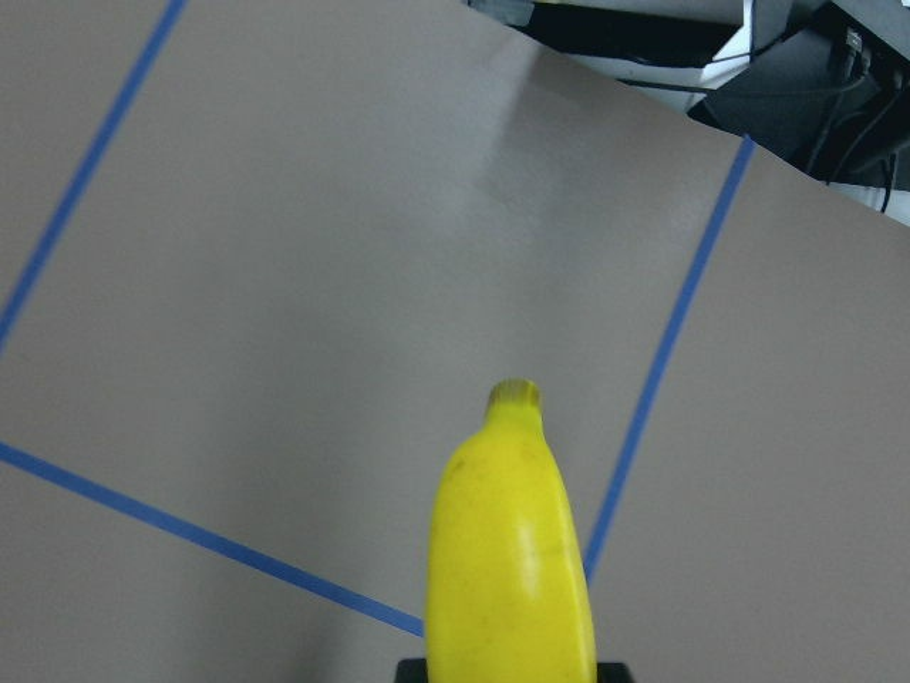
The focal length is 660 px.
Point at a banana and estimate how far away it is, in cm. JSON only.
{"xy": [506, 615], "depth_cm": 13.3}
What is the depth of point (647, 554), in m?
0.44
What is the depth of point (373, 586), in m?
0.42
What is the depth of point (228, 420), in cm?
42.3
